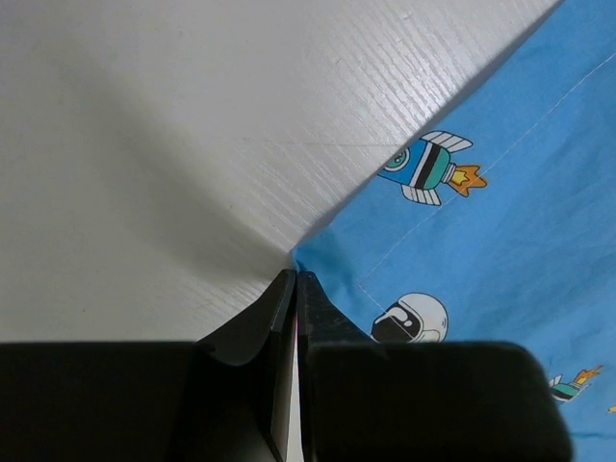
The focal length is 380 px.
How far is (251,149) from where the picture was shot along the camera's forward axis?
0.421 feet

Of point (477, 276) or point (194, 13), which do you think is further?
point (477, 276)

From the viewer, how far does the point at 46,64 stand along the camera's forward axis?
0.362 ft

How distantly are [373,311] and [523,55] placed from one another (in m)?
0.107

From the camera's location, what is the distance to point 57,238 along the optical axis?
13.1 centimetres

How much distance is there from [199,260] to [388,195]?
0.244 feet

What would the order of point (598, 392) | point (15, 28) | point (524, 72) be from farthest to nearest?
1. point (598, 392)
2. point (524, 72)
3. point (15, 28)

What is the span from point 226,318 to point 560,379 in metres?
0.169

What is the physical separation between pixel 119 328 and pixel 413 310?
120 mm

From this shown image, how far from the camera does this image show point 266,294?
11.4 centimetres

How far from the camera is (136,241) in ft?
0.445

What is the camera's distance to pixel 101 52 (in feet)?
0.365

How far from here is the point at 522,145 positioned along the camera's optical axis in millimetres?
137

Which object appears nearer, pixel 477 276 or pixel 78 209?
pixel 78 209

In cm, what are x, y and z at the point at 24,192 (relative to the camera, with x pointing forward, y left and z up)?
(12.4, 9.5, 1.5)

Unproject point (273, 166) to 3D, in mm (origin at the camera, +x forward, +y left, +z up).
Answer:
(132, 13, 25)

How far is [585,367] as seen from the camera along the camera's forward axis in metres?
0.186

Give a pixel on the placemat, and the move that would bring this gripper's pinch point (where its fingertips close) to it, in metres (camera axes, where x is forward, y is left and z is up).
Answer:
(481, 192), offset (-0.007, -0.071, 0.033)
